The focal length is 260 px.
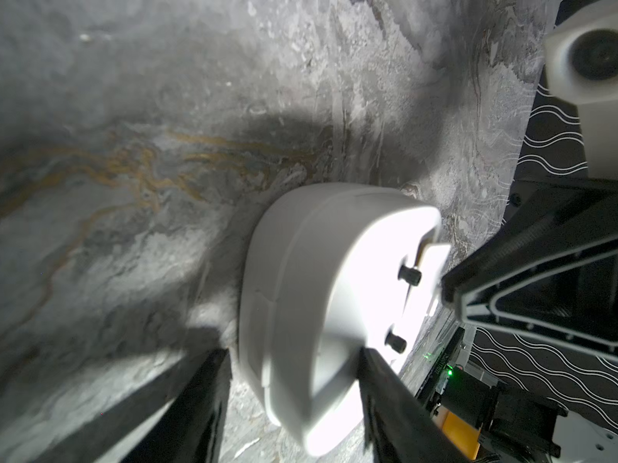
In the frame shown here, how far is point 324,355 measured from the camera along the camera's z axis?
0.074 metres

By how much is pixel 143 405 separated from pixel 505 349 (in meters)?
0.815

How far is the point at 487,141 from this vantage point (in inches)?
11.04

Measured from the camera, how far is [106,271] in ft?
0.200

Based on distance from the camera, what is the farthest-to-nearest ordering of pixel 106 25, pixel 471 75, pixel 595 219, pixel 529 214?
pixel 471 75 > pixel 529 214 > pixel 595 219 > pixel 106 25

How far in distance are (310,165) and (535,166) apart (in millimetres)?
617

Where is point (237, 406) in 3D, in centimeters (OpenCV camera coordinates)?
(-3.1, 6.9, 11.1)

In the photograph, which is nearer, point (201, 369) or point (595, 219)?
point (201, 369)

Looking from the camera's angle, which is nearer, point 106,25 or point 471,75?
point 106,25

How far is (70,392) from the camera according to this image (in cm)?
6.4

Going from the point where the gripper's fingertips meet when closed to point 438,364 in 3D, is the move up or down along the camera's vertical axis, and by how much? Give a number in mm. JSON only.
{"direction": "down", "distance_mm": 154}

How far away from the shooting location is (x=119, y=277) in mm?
64

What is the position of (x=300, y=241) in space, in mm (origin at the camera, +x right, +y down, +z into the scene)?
(-3, 3, 77)

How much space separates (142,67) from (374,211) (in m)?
0.069

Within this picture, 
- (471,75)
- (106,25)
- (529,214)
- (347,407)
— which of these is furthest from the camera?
(471,75)

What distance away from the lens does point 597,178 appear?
14.2 cm

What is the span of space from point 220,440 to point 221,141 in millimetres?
88

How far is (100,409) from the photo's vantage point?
0.070 meters

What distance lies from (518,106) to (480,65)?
19.8 centimetres

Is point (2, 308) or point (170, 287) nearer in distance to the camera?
point (2, 308)

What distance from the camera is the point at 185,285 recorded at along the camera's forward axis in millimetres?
77

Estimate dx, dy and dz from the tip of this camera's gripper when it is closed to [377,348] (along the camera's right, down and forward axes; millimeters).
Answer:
(31, -4, 5)

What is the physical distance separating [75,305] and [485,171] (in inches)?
14.67

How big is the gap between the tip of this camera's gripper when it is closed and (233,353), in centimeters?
2.4

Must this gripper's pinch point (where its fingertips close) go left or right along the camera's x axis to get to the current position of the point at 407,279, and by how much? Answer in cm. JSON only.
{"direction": "right", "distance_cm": 4.2}

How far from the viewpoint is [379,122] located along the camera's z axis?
12.7cm

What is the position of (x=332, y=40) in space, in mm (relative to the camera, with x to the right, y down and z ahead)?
(8, -65, 91)
